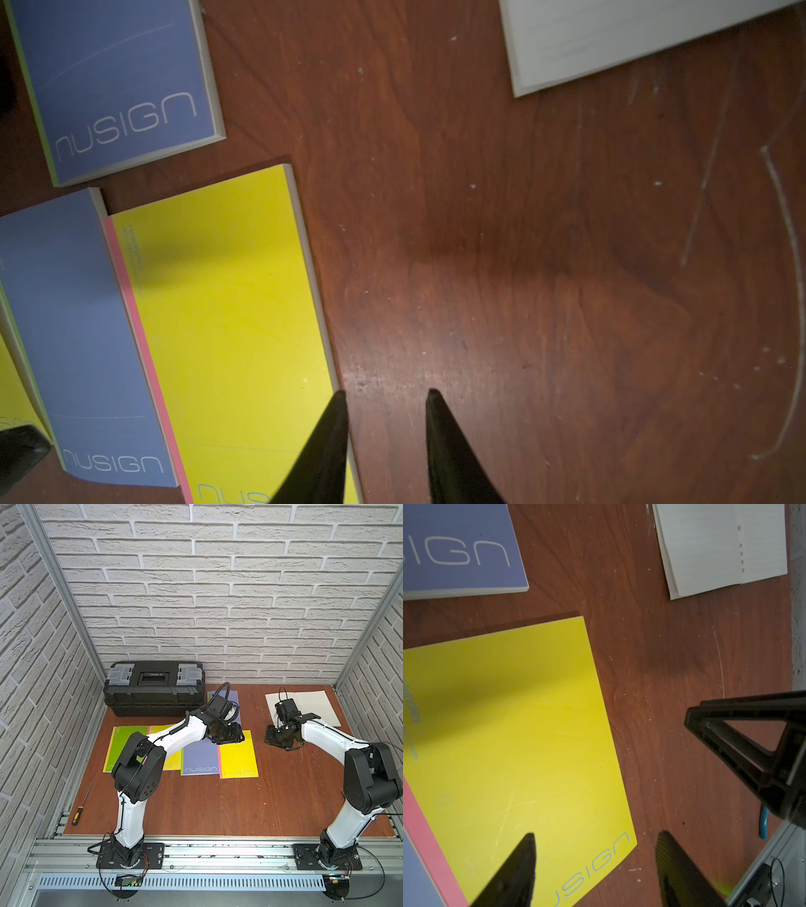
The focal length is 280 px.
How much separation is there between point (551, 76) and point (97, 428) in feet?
1.23

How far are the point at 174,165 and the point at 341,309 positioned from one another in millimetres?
131

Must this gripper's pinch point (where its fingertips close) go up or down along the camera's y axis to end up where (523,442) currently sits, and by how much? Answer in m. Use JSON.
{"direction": "down", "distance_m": 0.039}

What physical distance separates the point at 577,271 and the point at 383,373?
0.11m

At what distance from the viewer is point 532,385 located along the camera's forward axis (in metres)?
0.13

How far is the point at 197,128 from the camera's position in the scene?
0.15m

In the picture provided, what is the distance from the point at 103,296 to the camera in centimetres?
19.7

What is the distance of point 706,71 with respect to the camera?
10.1 centimetres

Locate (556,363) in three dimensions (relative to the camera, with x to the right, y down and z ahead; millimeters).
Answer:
(75, 49, 130)

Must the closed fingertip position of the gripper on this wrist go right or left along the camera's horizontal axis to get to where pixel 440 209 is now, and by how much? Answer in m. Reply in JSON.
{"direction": "right", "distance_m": 0.022}

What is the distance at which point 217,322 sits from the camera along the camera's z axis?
175 mm

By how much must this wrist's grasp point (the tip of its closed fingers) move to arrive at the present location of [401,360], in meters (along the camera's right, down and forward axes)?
(0.004, 0.005, 0.055)

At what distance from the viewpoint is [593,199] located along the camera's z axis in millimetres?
116

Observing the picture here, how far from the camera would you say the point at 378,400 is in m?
0.16

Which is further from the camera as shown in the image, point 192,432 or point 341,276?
point 192,432

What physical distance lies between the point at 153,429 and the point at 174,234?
14.3 centimetres

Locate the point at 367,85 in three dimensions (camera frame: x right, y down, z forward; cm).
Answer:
(-1.2, -7.2, 13.3)

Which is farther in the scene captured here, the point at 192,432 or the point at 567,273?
the point at 192,432

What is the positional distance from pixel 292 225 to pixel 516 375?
13.3cm

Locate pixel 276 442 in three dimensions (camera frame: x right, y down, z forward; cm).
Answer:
(-7.3, 11.4, 17.8)

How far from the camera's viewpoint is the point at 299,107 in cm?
14.4

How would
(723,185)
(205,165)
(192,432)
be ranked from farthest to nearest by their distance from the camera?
(192,432) > (205,165) > (723,185)

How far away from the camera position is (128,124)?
161 mm

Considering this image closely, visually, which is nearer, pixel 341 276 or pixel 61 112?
pixel 341 276

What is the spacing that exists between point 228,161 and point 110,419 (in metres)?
0.22

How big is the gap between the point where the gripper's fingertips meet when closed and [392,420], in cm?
7.3

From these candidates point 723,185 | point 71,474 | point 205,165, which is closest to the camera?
point 723,185
